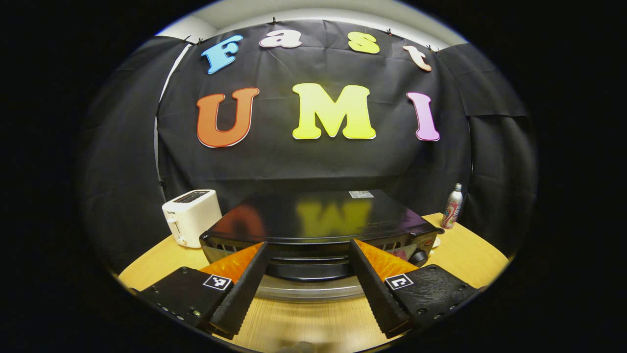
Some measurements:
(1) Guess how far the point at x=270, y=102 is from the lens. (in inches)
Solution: 21.0
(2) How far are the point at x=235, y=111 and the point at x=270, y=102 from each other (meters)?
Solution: 0.148
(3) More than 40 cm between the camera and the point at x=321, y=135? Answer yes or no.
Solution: yes
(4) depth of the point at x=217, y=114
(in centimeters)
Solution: 50.8
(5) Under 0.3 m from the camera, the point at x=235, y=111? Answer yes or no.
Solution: no
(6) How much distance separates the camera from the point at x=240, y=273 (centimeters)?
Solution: 7.9
